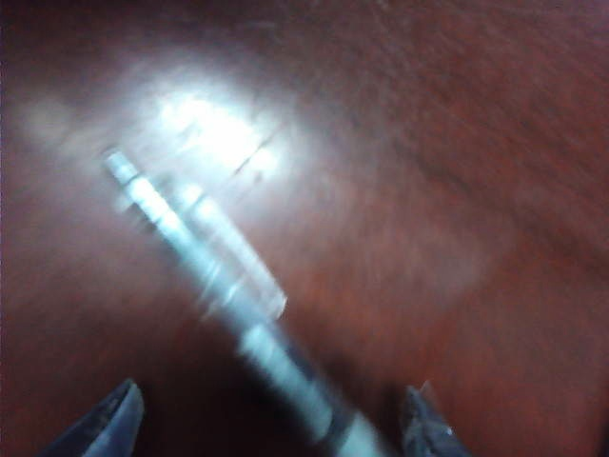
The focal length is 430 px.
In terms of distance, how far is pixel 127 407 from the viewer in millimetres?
94

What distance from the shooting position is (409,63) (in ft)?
0.41

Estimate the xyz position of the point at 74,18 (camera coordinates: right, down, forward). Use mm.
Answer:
(-60, -53, 111)

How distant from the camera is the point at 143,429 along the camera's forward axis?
10.7cm

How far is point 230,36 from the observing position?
0.12m

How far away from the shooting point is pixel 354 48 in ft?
0.40

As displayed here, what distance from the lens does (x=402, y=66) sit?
12.4cm

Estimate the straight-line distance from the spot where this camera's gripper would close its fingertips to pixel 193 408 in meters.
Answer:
0.03

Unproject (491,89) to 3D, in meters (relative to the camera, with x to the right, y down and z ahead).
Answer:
(0.053, -0.041, 0.128)

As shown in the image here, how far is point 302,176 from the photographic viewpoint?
11.7 cm

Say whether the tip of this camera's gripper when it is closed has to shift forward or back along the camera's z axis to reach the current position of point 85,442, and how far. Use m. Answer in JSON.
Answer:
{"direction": "back", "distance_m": 0.019}

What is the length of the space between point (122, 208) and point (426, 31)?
0.320 feet

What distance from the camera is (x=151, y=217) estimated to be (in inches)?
4.35

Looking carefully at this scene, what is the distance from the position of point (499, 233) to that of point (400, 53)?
5.9 cm

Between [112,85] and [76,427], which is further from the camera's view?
[112,85]

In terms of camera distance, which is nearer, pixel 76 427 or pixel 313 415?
pixel 76 427

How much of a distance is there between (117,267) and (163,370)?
0.093 feet

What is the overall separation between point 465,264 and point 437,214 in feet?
0.05

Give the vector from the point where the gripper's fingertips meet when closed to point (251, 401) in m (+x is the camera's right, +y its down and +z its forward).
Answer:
(-0.006, 0.008, 0.016)

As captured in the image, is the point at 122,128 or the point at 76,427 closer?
the point at 76,427

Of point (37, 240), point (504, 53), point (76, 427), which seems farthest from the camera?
point (504, 53)

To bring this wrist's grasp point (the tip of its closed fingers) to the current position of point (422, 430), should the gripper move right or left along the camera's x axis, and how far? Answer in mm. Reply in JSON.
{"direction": "right", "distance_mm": 33}

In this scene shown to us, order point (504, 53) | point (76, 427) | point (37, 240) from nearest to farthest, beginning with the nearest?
point (76, 427) < point (37, 240) < point (504, 53)

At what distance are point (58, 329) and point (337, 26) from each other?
10.8cm

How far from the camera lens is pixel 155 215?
0.11 meters

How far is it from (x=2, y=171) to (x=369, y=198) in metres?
0.09

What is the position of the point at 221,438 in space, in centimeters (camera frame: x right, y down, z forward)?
(-2.2, 5.3, 11.0)
